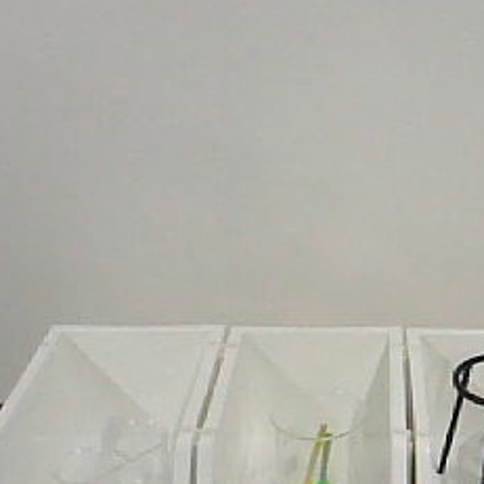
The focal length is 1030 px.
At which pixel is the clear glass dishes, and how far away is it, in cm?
(124, 478), 87.7 cm
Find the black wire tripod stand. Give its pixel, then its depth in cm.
(462, 390), 93.3 cm
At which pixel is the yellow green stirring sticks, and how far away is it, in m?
(317, 482), 0.858 m
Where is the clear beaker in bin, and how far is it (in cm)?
(313, 482), 85.9 cm
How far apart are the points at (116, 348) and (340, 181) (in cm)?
25.1
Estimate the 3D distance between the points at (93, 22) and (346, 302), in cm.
33.4
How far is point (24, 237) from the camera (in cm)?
95.0
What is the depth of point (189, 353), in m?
0.921
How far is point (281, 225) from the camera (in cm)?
95.0
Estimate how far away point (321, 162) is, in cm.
92.5
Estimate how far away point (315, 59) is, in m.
0.889
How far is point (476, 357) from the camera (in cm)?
91.8
